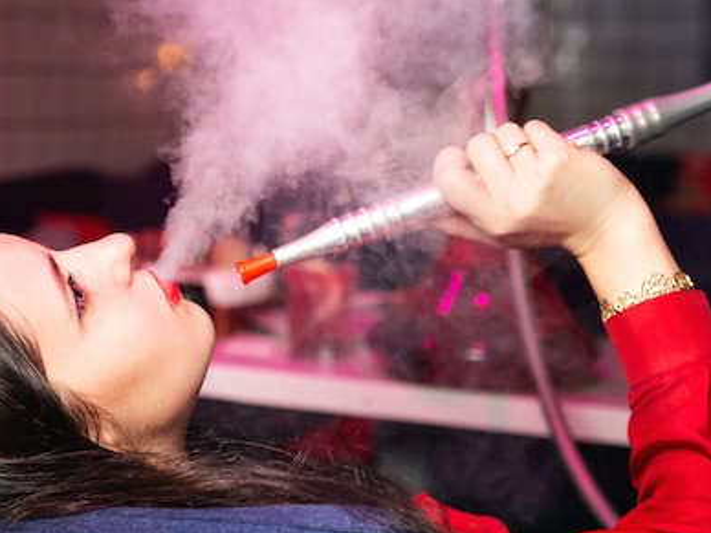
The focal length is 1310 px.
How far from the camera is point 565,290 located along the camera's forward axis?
162 cm

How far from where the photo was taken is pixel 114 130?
3.89 meters

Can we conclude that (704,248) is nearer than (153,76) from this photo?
No

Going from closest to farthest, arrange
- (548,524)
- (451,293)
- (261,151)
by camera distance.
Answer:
(261,151) < (451,293) < (548,524)

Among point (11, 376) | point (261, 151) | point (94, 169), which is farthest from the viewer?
point (94, 169)

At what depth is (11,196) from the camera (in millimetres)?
3319

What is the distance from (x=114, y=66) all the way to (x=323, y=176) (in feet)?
8.14

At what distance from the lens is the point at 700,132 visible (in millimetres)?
4189

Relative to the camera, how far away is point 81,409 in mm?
1095

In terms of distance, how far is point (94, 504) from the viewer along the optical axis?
3.07ft

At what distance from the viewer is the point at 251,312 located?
2.13m

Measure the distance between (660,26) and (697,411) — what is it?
131 inches

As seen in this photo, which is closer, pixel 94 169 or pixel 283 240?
pixel 283 240

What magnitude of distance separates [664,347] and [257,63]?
0.58 meters

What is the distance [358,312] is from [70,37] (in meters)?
1.94

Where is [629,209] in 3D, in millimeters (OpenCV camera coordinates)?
(242, -50, 1161)

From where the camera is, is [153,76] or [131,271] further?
[153,76]

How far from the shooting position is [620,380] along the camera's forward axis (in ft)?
6.13

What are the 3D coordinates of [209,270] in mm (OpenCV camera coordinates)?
(-233, 6, 2087)

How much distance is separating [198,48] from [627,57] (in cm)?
303

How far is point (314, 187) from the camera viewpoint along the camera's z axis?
1.54 metres

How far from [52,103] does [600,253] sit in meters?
2.70

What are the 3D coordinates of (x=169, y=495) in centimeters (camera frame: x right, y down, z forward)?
(-14, 17, 98)
